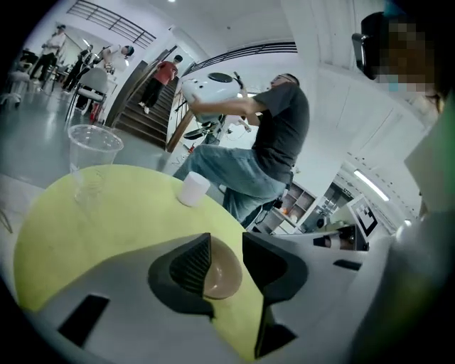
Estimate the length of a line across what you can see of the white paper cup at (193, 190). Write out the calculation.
Physical span ≈ 7.5 cm
Endpoints: (182, 184), (203, 196)
Span in the image = √((203 - 182)² + (196 - 184)²) = 24 px
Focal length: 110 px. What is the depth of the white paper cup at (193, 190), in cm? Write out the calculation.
Depth = focal length · physical span / span in the image = 110 · 7.5 / 24 = 34.4 cm
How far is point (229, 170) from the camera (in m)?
0.56
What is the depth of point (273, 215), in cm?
179.7
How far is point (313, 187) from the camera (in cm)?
163.5
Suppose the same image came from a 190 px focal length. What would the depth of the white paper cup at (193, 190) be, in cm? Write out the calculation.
Depth = focal length · physical span / span in the image = 190 · 7.5 / 24 = 59.4 cm
